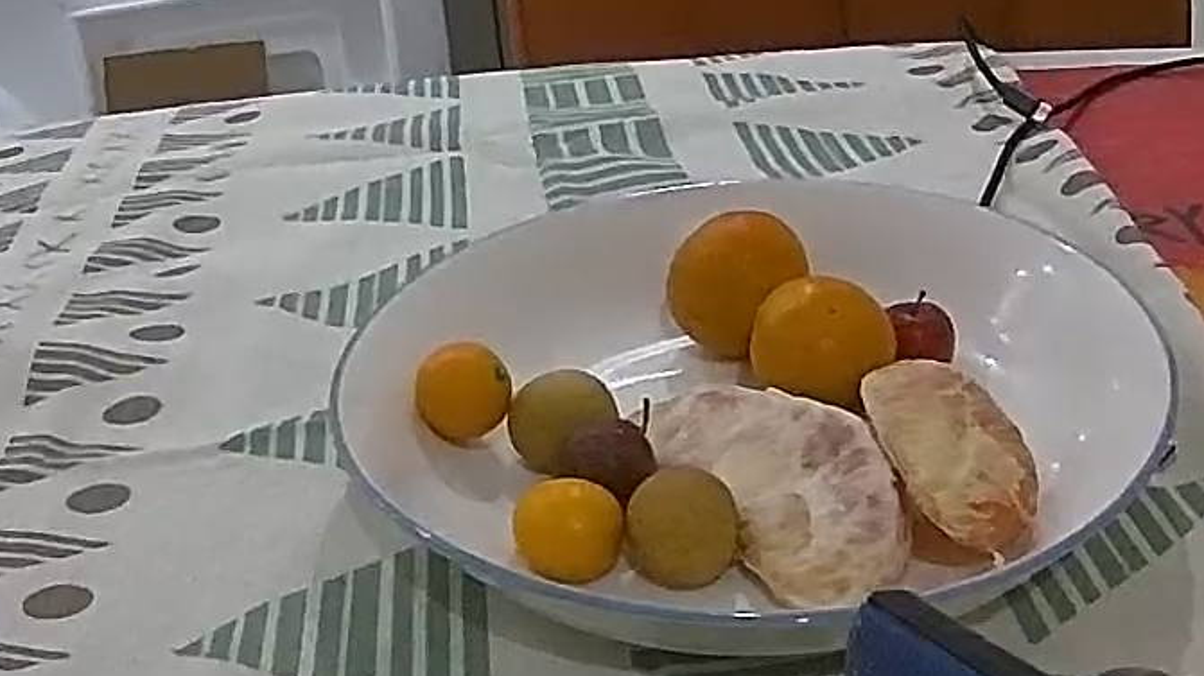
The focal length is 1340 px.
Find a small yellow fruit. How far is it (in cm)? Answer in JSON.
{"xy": [567, 529], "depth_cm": 29.1}
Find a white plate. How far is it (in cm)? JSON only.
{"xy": [557, 294], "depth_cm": 39.1}
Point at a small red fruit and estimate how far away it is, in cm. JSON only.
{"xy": [926, 334], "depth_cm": 34.4}
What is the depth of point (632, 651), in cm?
28.2
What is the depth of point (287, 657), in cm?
29.6
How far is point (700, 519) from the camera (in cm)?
28.5
